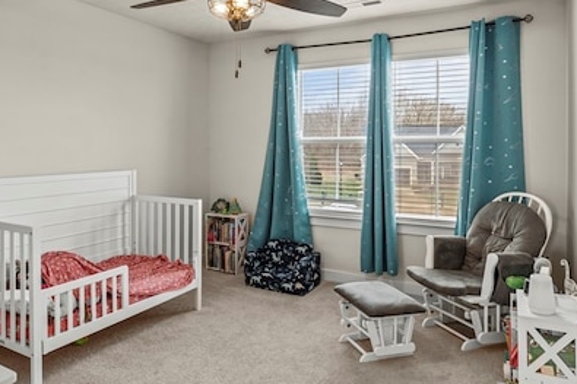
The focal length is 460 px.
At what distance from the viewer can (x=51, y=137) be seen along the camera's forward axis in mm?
3331

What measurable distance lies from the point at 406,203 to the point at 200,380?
2.33 meters

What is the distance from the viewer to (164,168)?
4.44 meters

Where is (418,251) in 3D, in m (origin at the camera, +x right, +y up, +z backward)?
(1.10, -0.50, -4.06)

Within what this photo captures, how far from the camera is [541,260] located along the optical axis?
2.61 metres

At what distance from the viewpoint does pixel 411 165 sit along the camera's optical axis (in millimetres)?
4094

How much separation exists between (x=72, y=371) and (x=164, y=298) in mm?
765

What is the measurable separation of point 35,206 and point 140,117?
127cm

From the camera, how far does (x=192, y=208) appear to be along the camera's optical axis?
13.4ft

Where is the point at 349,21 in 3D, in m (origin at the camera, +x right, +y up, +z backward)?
(0.55, 1.54, -4.06)

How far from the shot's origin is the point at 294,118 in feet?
14.4

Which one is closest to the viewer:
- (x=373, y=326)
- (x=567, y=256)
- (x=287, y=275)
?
(x=373, y=326)

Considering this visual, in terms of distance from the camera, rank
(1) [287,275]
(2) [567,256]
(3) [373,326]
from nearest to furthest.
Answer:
(3) [373,326]
(2) [567,256]
(1) [287,275]

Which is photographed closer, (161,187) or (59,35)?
(59,35)

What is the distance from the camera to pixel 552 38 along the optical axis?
11.2 feet

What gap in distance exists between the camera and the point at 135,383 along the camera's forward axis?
101 inches

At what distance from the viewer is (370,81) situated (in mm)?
4020

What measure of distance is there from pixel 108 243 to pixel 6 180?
3.38 ft

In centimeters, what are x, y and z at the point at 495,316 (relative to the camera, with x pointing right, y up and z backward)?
(133, -79, -314)

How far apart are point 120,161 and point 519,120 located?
10.6ft

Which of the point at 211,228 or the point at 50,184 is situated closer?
the point at 50,184

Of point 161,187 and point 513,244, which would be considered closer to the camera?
point 513,244

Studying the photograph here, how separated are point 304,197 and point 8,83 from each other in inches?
104
